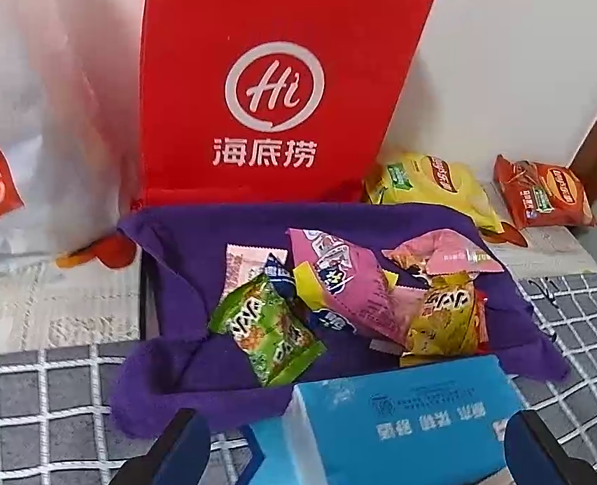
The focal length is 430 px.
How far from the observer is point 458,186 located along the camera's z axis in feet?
1.72

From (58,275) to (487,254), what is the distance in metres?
0.41

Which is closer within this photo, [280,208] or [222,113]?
[222,113]

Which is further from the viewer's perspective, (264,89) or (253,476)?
(264,89)

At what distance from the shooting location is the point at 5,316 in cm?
30.8

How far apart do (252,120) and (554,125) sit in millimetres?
506

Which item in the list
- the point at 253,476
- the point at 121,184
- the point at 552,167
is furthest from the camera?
the point at 552,167

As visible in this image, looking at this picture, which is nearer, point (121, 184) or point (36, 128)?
point (36, 128)

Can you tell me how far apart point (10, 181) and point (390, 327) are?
328mm

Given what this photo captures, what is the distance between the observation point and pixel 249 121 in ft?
1.21

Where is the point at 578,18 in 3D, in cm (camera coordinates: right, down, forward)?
(37.2, -33.5, 45.1)

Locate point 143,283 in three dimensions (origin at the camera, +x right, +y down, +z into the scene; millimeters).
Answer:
(-124, 29, 328)

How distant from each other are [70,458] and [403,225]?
1.269 feet

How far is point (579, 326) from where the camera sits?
40.7cm

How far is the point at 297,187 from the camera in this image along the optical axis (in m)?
0.43

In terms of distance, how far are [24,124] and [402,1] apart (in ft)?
1.01

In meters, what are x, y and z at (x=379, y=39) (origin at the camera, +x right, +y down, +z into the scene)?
(0.063, -0.175, 0.334)

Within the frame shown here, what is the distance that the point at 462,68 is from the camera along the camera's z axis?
1.613 ft

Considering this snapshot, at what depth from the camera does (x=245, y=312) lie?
0.972ft

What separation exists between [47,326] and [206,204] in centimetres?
18.5

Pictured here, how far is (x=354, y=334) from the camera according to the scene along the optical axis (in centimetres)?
35.1

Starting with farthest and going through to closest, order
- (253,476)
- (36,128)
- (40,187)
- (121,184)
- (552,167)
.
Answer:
1. (552,167)
2. (121,184)
3. (40,187)
4. (36,128)
5. (253,476)

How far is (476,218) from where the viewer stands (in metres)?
0.50
